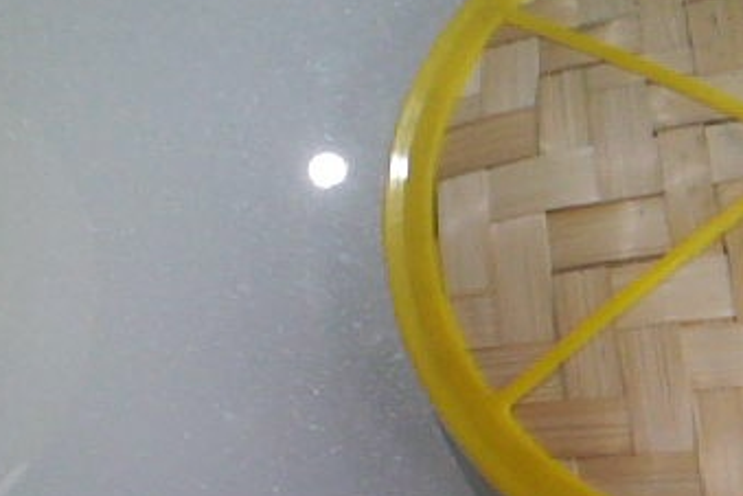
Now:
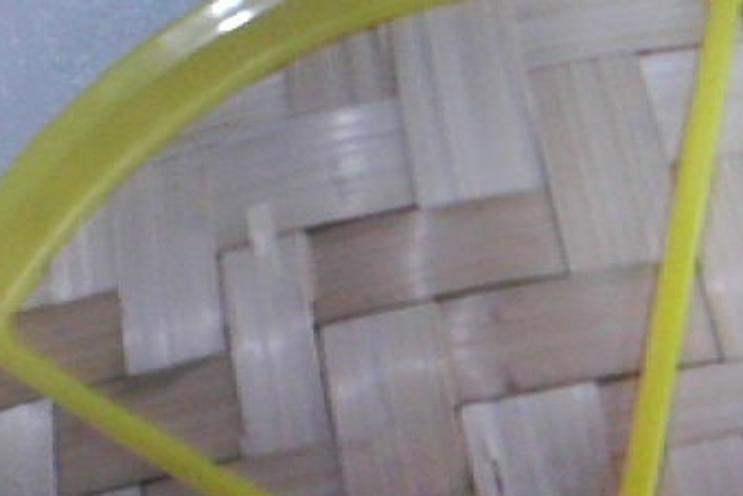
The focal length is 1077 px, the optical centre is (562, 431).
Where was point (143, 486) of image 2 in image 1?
[585, 68]
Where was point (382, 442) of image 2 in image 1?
[714, 45]
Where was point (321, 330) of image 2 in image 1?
[683, 6]
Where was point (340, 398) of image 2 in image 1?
[693, 30]
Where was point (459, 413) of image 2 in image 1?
out of view
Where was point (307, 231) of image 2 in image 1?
out of view
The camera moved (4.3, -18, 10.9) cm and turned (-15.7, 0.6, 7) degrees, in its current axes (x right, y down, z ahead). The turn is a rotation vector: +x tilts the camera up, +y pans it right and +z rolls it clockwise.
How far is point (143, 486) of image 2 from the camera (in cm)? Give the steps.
Match in image 1: (585, 68)
Lens distortion: small
With the camera's turn undone = (585, 68) rotated by (15.7, -0.6, -7) degrees = (505, -303)
Disparity in y = -303 - 486 = -789 px
Pixels from centre = -303 - 431 = -734 px
Depth = (focal length * move down - pixels from centre * move ahead) / disparity = (1077 * (-18) - (-734) * 10.9) / (-789) = (-19386 - (-8000.6)) / (-789) = -11385.4 / (-789) = 14.4 cm
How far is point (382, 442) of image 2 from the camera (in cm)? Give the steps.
Match in image 1: (714, 45)
Lens distortion: small
With the camera's turn undone = (714, 45) rotated by (15.7, -0.6, -7) degrees = (650, -352)
Disparity in y = -352 - 442 = -794 px
Pixels from centre = -352 - 431 = -783 px
Depth = (focal length * move down - pixels from centre * move ahead) / disparity = (1077 * (-18) - (-783) * 10.9) / (-794) = (-19386 - (-8534.7)) / (-794) = -10851.3 / (-794) = 13.7 cm
